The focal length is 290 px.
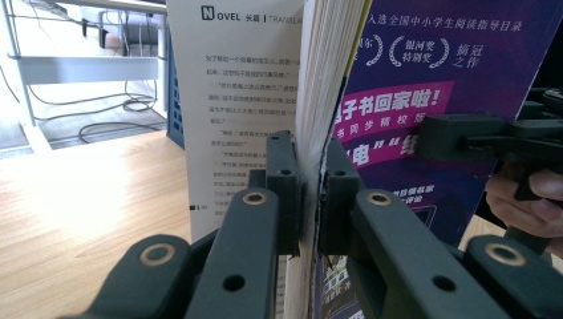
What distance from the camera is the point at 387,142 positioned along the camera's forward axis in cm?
15.2

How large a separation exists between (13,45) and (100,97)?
619 mm

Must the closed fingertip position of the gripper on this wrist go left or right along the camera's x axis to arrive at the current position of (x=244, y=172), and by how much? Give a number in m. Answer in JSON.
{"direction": "left", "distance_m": 0.024}

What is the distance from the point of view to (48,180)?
0.343 meters

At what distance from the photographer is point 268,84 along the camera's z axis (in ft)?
0.428

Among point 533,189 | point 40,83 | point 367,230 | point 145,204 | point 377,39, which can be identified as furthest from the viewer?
point 40,83

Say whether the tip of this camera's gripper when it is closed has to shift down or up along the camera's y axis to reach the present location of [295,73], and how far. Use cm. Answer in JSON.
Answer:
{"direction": "up", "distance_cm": 3.3}

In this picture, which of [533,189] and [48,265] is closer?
[533,189]

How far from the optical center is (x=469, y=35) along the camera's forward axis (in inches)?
5.48

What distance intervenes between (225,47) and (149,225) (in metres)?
0.255

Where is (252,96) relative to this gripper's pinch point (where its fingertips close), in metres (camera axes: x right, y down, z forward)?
(-0.018, -0.025, 0.026)

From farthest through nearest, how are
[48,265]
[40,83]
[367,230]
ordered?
[40,83], [48,265], [367,230]

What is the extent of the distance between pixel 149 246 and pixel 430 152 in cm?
13.8

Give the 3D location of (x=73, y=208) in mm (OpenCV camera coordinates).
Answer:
(-226, 53, 311)

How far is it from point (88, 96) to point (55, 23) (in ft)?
3.919

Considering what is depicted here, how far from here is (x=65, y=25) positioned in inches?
103.46

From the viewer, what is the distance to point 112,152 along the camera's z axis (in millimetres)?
421

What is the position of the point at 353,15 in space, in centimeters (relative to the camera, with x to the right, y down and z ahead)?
(1.9, -3.8, 7.5)

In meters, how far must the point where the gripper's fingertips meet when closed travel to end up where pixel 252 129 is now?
0.041

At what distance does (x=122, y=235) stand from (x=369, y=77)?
0.282 m

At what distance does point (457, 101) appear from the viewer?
15.3cm

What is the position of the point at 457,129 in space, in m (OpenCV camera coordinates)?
(0.087, -0.015, 0.142)

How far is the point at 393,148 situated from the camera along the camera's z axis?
155mm

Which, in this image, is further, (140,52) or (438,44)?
(140,52)

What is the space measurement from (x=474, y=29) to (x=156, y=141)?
0.447 metres

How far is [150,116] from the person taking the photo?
2.030 m
